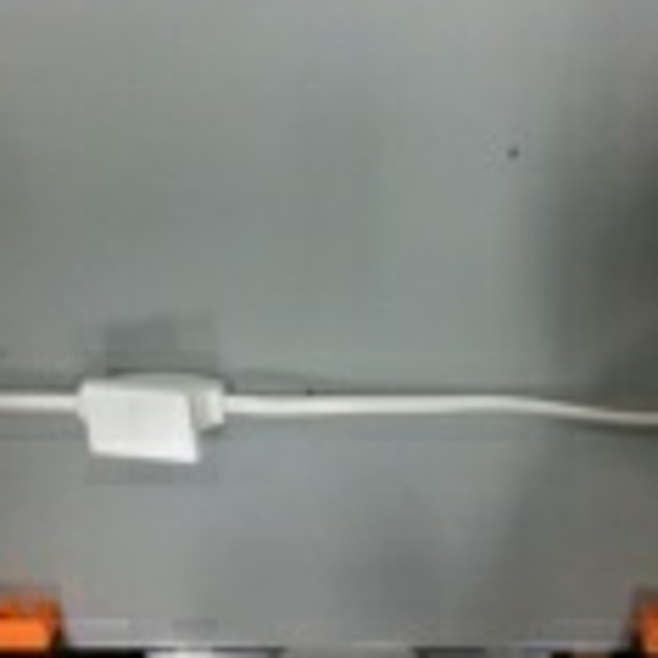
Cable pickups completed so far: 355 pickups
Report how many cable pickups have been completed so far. So far, 355 cable pickups have been completed.
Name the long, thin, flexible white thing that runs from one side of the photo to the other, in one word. Cable
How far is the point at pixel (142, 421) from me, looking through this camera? 32.5 cm.
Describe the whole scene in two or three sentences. A thin white cord runs across a plain grey surface, with a white blocky piece attached to it on the left. There is a small dark speck on the upper right part of the surface. Orange parts show at the two bottom corners.
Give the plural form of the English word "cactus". The plural of "cactus" is "cacti" or "cactuses".
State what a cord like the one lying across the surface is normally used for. It is normally used to carry electrical power or signals.
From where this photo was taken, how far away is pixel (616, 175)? 30.9 cm.
